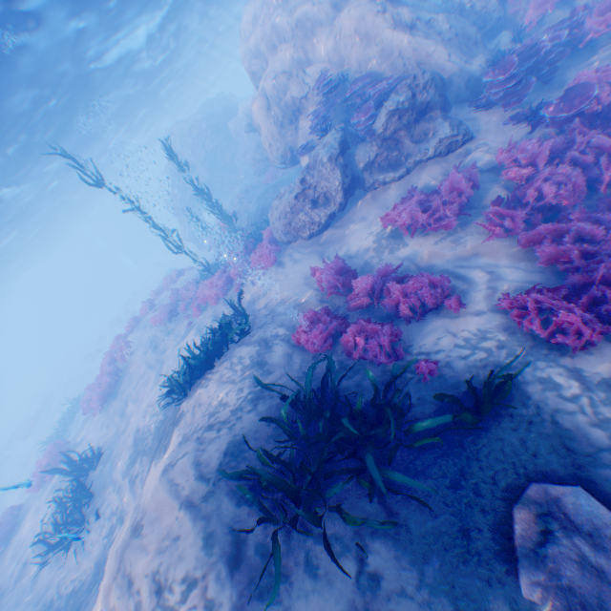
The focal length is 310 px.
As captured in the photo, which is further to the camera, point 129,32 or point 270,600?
point 129,32

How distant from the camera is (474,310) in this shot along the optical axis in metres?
5.55

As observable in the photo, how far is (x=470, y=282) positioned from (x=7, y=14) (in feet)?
51.6

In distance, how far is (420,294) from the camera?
20.6ft

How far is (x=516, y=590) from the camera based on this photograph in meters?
2.87

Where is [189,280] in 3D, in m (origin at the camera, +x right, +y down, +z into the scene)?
(-7.55, -1.65, 19.88)

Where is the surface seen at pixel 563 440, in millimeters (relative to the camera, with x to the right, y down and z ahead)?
(3006, 1573, 3557)

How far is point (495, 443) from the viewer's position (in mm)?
3871

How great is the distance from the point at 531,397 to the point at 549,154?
5.78m

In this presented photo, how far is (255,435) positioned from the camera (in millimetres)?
5020

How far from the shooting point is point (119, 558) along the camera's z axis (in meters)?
4.43

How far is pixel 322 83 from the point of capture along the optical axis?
36.3 feet

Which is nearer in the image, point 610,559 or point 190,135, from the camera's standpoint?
point 610,559

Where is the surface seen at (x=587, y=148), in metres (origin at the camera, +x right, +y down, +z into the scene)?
(6.11, -3.40, 6.62)

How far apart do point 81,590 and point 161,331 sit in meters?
10.7

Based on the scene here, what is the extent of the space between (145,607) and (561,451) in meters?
5.31

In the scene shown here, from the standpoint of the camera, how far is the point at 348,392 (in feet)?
17.8

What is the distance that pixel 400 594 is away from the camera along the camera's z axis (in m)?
3.10

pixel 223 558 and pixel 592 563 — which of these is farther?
pixel 223 558

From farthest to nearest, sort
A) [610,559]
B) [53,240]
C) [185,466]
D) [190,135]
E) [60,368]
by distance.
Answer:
[60,368]
[53,240]
[190,135]
[185,466]
[610,559]

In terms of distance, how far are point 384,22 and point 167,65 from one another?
2222 cm

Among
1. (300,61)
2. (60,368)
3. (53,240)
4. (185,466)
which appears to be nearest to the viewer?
(185,466)

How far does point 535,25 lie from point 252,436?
15266mm
